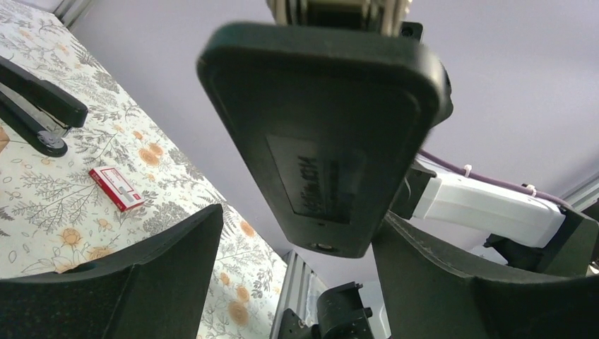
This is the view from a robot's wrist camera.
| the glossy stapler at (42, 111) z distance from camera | 35.4 cm. |
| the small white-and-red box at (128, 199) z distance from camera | 40.6 cm. |
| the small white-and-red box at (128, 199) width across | 3.4 cm. |
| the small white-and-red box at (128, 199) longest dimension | 7.1 cm. |
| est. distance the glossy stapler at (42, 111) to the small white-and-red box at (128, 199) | 14.0 cm. |
